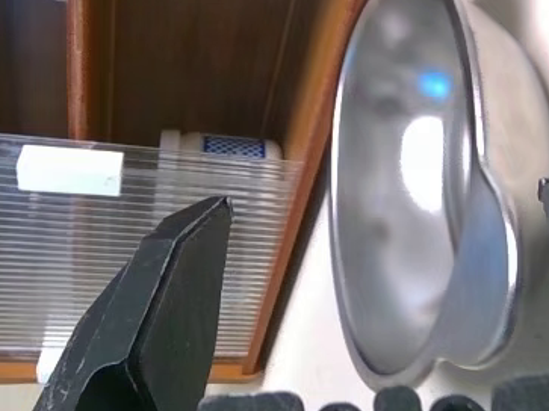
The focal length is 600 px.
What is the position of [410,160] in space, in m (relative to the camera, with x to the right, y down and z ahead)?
(0.055, -0.018, 0.237)

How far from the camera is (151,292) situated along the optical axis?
0.258 feet

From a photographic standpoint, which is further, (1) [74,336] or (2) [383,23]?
(2) [383,23]

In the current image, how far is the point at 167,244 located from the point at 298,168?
1.039 feet

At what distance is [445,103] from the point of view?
0.21 meters

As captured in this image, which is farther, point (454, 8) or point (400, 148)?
point (400, 148)

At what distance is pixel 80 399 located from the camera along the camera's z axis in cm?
6.8

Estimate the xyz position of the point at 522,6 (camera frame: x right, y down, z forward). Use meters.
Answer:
(0.076, -0.060, 0.173)

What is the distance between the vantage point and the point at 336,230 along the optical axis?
26.3 cm

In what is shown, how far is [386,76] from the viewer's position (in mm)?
235

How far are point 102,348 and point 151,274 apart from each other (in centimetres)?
1.3

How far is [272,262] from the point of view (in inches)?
18.17

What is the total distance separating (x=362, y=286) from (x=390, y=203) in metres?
0.04

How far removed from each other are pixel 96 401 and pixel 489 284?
8.6 cm

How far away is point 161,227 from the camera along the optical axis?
0.319ft

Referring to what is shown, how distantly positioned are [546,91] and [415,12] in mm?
64

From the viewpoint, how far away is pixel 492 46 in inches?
5.54

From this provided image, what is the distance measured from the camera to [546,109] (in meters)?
0.15

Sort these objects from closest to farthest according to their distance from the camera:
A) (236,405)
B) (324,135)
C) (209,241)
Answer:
1. (236,405)
2. (209,241)
3. (324,135)

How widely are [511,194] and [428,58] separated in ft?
0.33

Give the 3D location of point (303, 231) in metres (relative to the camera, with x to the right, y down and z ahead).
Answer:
(0.022, 0.018, 0.445)

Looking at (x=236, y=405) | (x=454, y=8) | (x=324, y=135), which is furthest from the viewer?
(x=324, y=135)
